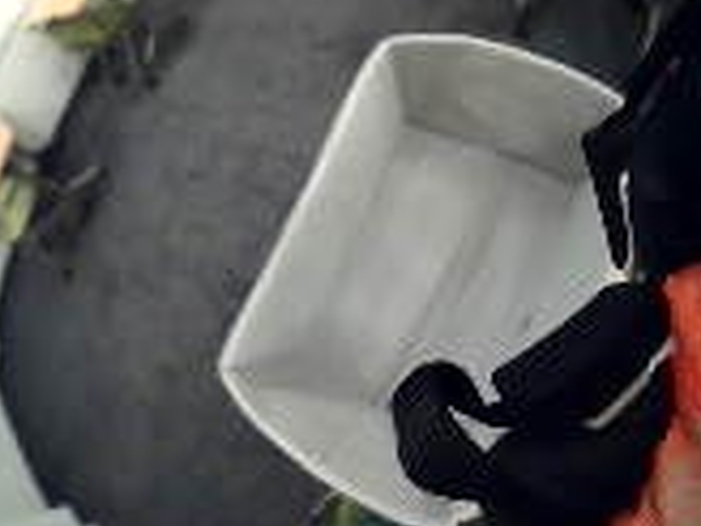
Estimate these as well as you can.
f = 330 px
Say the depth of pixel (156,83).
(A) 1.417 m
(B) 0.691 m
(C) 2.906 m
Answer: (A) 1.417 m
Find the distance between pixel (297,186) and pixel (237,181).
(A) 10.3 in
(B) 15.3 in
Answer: (A) 10.3 in
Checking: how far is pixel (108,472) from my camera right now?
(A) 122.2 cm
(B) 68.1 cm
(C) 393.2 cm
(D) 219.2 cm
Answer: (A) 122.2 cm
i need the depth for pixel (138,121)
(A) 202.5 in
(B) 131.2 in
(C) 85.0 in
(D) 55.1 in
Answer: (D) 55.1 in
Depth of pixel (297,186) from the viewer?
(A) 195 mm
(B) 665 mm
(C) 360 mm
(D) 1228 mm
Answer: (D) 1228 mm
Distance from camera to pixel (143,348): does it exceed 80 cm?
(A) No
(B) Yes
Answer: (B) Yes
